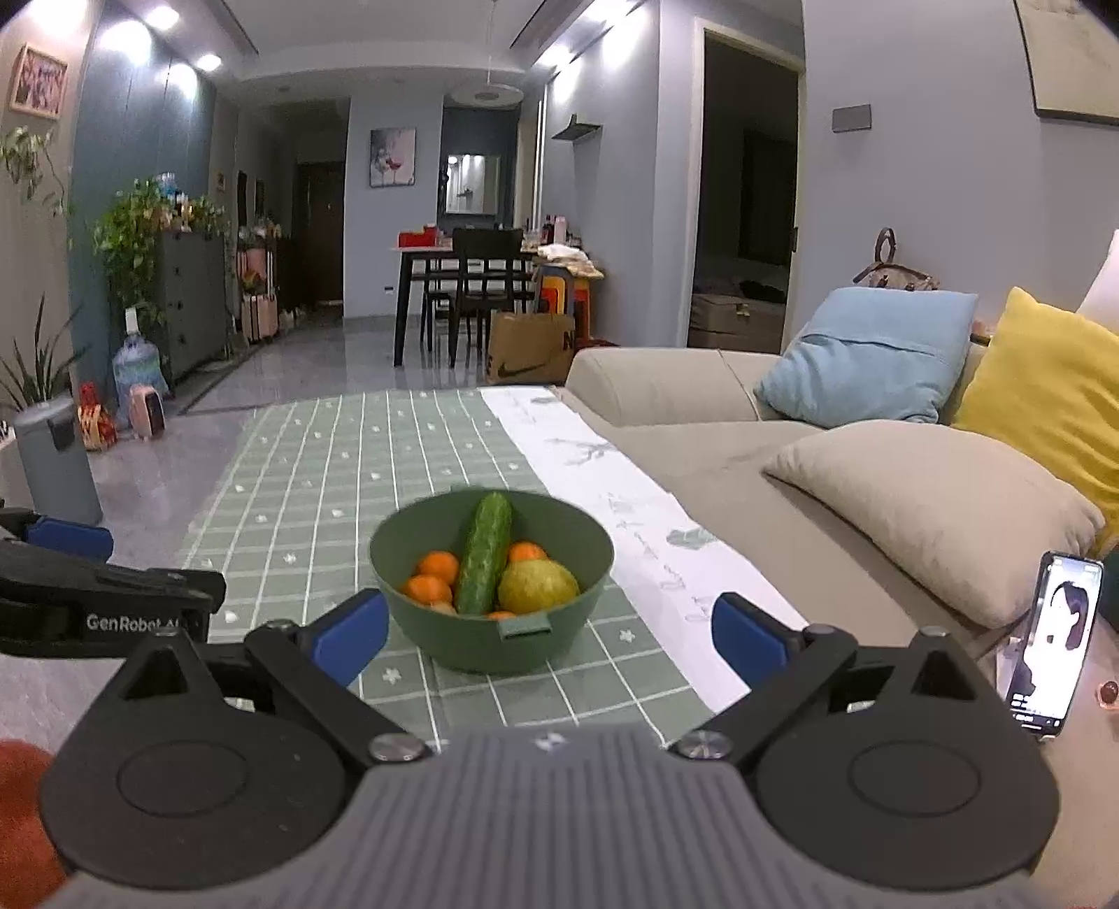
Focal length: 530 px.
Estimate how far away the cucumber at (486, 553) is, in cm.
45.8
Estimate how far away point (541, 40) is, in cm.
298.1
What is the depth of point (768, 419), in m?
1.10
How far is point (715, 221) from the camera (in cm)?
409.7
